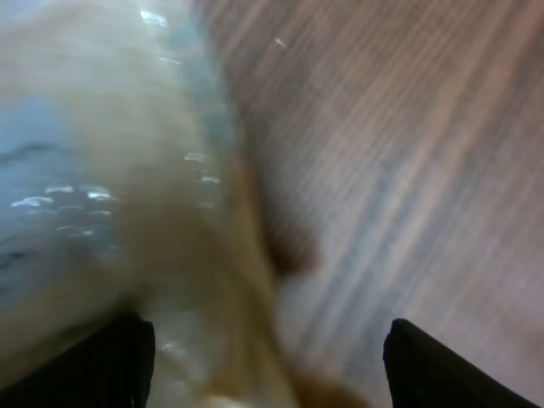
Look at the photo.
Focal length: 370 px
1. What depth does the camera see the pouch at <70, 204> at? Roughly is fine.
About 0.09 meters
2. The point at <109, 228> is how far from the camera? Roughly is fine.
About 0.10 meters
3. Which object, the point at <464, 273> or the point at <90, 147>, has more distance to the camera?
The point at <464, 273>
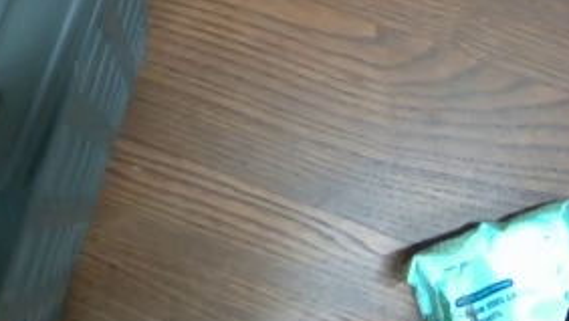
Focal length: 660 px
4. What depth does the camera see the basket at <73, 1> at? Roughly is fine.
About 0.15 meters
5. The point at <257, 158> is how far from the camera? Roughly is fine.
About 0.40 meters
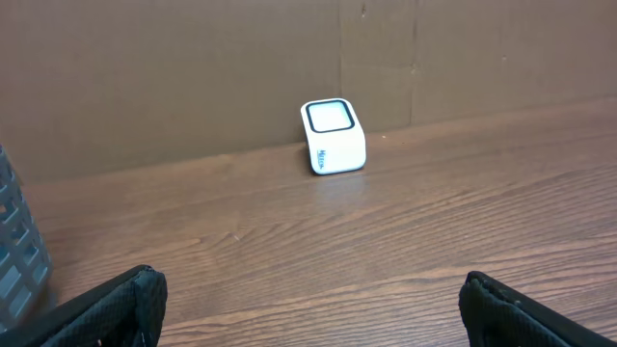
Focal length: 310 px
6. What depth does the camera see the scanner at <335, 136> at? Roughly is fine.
About 0.49 meters
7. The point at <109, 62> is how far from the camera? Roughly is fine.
About 0.54 meters
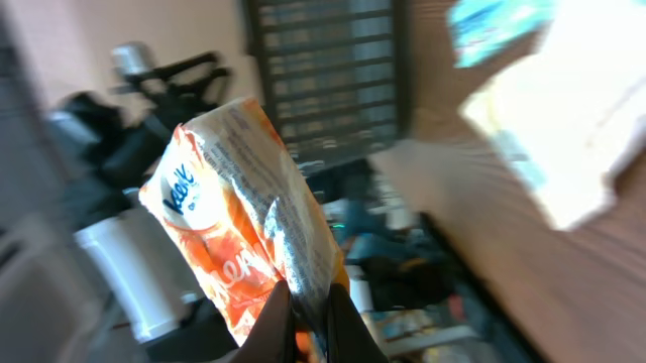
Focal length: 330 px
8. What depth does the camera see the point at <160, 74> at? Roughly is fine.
About 0.39 meters
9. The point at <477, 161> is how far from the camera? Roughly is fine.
About 0.42 meters
